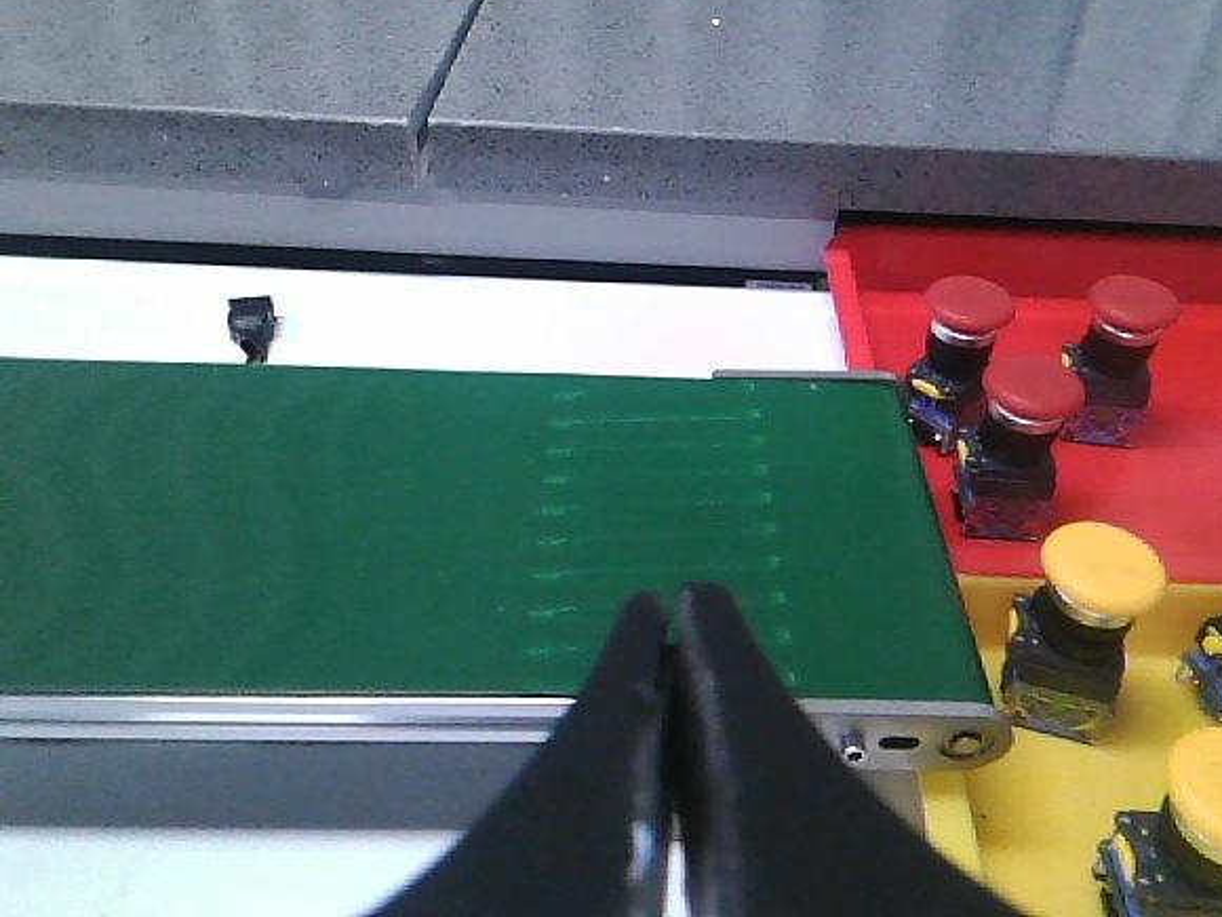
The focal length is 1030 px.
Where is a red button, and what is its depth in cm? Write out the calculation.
Position in the image: (966, 304)
Edges: (930, 305), (1012, 305)
Size in pixels = 1012 - 930 = 82 px
True size ≈ 3.5 cm
Distance from the camera = focal length · true size / size in pixels = 1030 · 3.5 / 82 = 44.0 cm
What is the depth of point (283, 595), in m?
0.321
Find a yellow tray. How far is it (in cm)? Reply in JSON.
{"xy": [1022, 821], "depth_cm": 34.6}
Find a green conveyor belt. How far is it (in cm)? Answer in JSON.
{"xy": [222, 528], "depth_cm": 34.2}
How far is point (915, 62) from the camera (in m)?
0.618
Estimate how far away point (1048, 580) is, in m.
0.337
